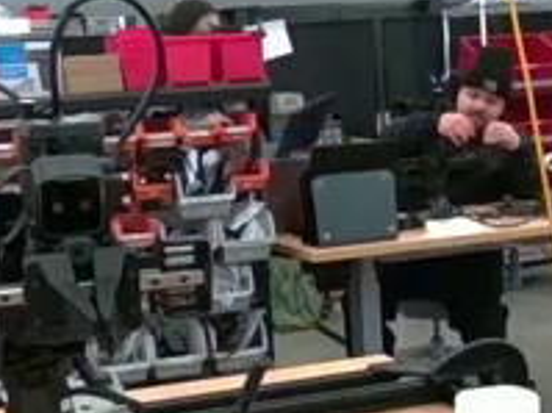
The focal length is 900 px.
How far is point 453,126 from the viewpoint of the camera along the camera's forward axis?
9.215ft

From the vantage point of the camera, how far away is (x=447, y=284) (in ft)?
8.739

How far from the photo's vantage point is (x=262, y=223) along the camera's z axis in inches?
90.97

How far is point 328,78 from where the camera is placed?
447.9cm

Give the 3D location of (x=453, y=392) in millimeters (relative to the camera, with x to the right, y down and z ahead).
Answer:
(159, 168, 811)

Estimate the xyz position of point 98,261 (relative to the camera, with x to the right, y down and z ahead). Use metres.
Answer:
(-0.116, 0.037, 0.580)

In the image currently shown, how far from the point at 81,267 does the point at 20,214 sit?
0.113 metres

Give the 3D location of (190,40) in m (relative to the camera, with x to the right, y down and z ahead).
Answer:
(-0.217, -0.406, 2.288)

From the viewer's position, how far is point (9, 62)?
231.3 cm

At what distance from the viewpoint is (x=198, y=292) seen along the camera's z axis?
0.638 m

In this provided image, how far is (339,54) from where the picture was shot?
4.519 m

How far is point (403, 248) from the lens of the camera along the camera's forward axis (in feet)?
7.576

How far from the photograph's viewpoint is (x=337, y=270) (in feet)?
8.323
